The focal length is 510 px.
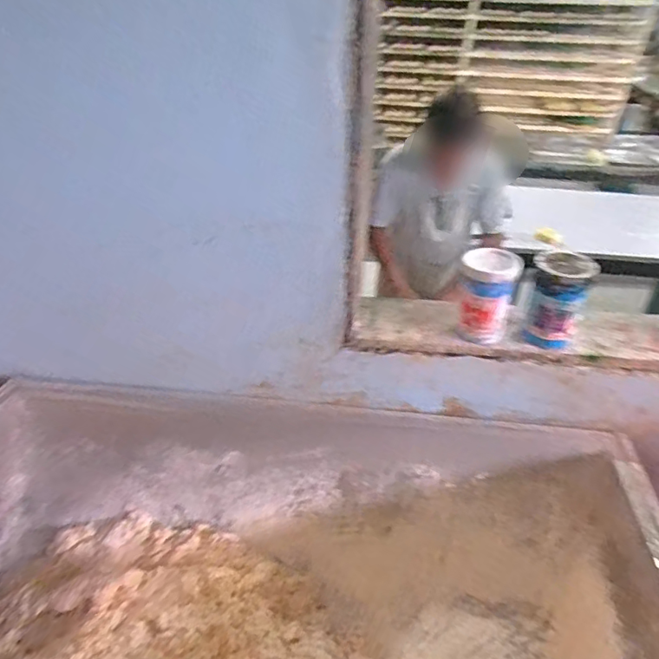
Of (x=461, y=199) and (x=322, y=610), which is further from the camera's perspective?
(x=461, y=199)

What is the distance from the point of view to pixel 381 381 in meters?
0.954

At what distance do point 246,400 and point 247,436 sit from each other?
0.074m

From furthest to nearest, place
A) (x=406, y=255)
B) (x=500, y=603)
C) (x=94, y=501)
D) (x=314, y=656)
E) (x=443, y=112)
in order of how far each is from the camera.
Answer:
(x=406, y=255)
(x=443, y=112)
(x=94, y=501)
(x=500, y=603)
(x=314, y=656)

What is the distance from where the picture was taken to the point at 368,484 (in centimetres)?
97.5

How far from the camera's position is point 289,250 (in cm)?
86.0

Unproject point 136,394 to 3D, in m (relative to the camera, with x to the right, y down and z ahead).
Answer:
(-0.398, 0.133, 1.059)

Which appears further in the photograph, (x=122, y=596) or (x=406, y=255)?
(x=406, y=255)

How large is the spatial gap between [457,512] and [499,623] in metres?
0.205

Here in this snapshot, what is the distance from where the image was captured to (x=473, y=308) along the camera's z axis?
86.2 centimetres

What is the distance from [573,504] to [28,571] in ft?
3.544

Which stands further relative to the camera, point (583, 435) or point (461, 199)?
point (461, 199)

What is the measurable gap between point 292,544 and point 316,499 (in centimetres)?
10.2

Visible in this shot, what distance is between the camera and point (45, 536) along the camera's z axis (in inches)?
42.11

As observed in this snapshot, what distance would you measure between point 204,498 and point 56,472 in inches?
12.88

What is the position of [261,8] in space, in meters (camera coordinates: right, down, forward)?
(-0.077, -0.362, 0.579)

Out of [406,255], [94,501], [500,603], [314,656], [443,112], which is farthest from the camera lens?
[406,255]

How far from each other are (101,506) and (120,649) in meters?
0.296

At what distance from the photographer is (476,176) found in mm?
1787

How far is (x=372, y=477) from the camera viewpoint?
0.974 meters

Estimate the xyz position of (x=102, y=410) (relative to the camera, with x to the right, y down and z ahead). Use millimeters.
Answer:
(-464, 166, 1052)

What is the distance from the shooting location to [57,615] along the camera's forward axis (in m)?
0.940

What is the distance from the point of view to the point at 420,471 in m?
0.935
